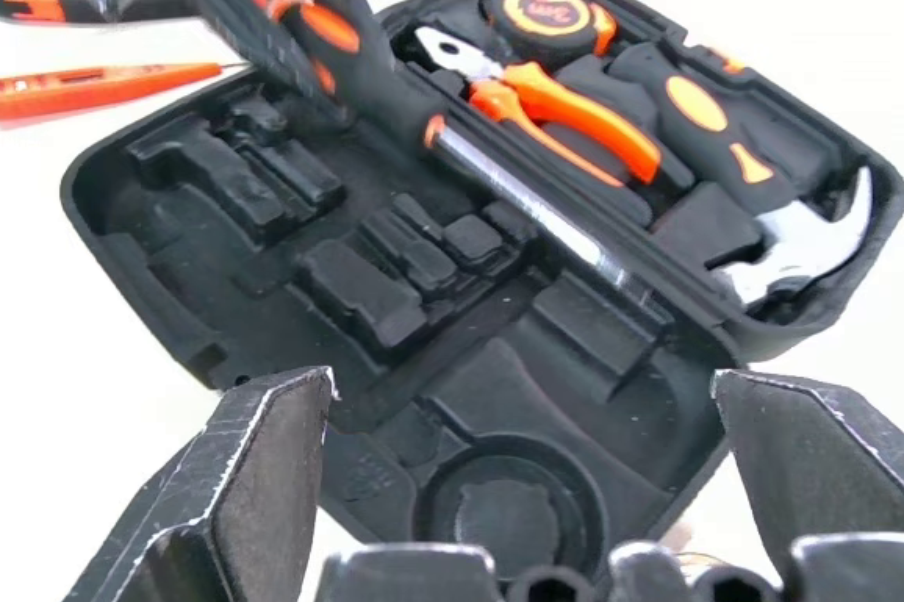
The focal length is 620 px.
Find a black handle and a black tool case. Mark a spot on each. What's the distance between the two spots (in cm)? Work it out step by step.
Black handle: pixel (340, 35), depth ≈ 22.4 cm
Black tool case: pixel (524, 415), depth ≈ 20.2 cm
Gap across the image ≈ 15.2 cm
Depth gap = 22.4 − 20.2 = 2.2 cm
Total distance = √(gap across the image² + depth gap²) = √(15.2² + 2.2²) = 15.4 cm
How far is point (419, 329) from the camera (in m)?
0.22
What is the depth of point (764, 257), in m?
0.25
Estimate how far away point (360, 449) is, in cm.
19.1
